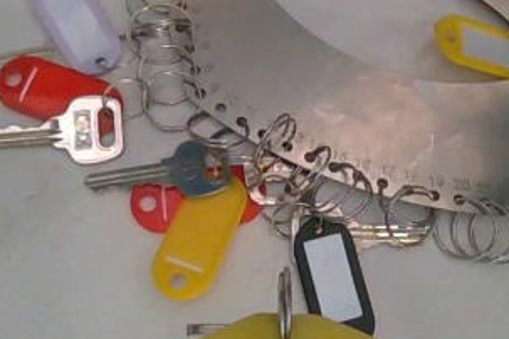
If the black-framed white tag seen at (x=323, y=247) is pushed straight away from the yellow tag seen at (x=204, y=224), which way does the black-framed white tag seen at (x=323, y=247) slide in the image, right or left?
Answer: Right.
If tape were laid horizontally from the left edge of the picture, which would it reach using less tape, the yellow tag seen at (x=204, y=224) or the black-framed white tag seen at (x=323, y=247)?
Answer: The yellow tag.
